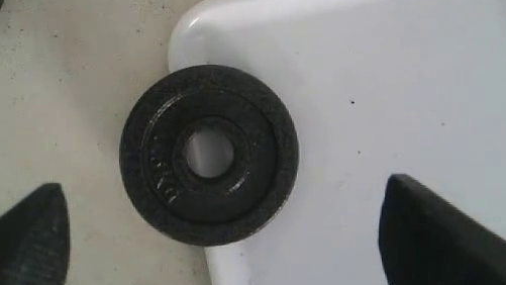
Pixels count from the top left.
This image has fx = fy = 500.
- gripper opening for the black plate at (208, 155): 9 cm
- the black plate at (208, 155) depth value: 26 cm
